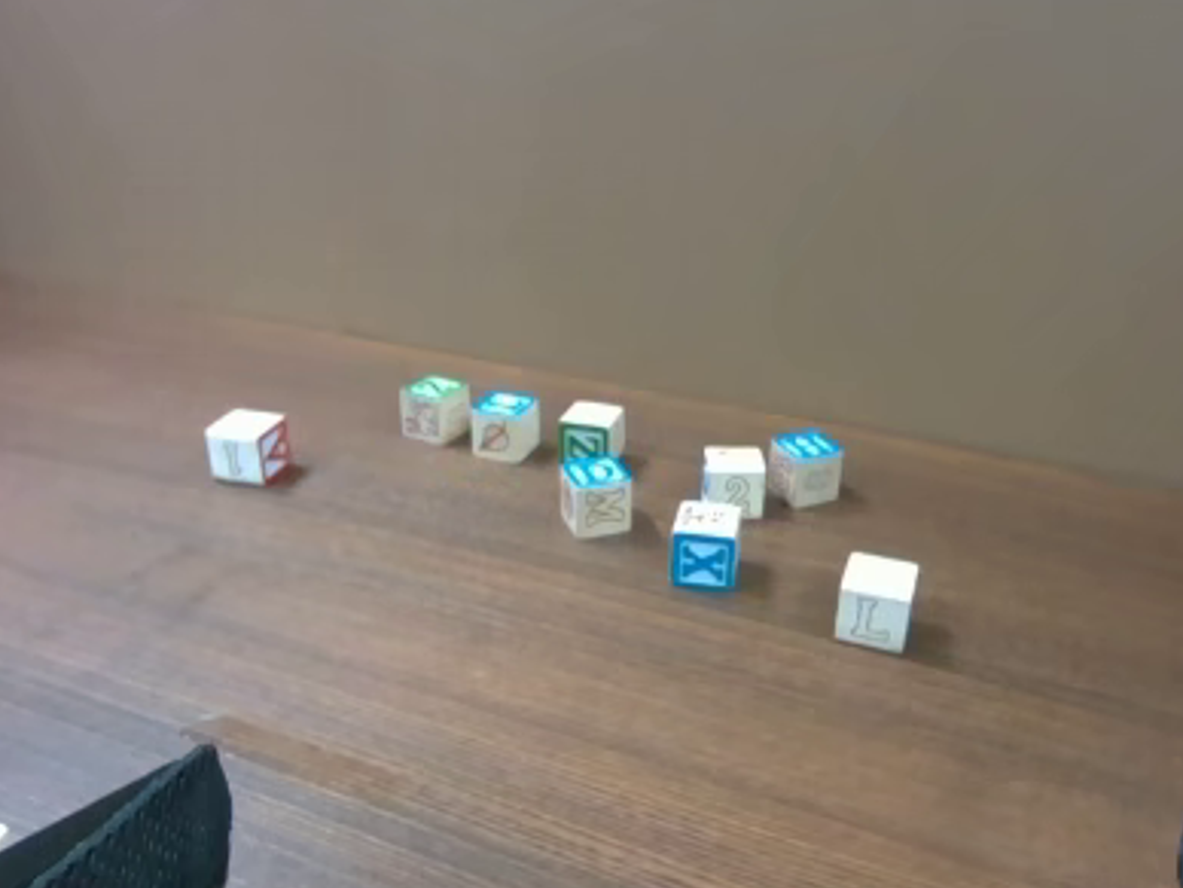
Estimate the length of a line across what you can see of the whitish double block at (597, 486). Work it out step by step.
Actual size ~ 3.9 cm
Edges: (597, 459), (597, 535)
Size in pixels = 535 - 459 = 76 px
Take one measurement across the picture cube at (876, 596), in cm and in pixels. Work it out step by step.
Actual size ~ 3.7 cm
Edges: (868, 644), (883, 560)
Size in pixels = sqrt((883 - 868)**2 + (644 - 560)**2) = 85 px
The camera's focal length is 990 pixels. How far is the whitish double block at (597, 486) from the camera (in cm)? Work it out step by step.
Distance from the camera = focal length * actual size / size in pixels = 990 * 3.9 / 76 = 50.8 cm
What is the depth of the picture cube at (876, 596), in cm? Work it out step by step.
Distance from the camera = focal length * actual size / size in pixels = 990 * 3.7 / 85 = 43.1 cm
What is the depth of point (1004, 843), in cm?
33.3
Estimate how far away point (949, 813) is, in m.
0.34
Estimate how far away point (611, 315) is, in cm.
67.5
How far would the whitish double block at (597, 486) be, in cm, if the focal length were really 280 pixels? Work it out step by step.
Distance from the camera = focal length * actual size / size in pixels = 280 * 3.9 / 76 = 14.4 cm
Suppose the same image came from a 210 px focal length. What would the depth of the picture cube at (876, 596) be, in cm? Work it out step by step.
Distance from the camera = focal length * actual size / size in pixels = 210 * 3.7 / 85 = 9.1 cm
